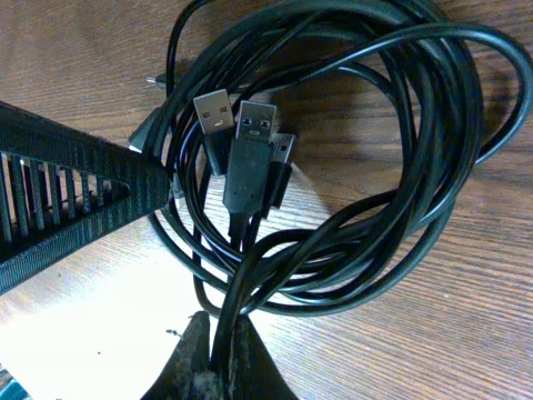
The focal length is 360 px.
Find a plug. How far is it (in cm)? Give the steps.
Location: (212, 105)
Edge pixels: (210, 94), (227, 170)
Size in the image = sqrt((227 - 210)^2 + (170 - 94)^2) = 78 px
Physical size: about 2.7 cm
Distance from the camera = focal length * physical size / size in the image = 360 * 2.7 / 78 = 12.5 cm
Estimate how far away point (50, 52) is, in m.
0.248
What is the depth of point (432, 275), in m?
0.123
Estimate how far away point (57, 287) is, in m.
0.353
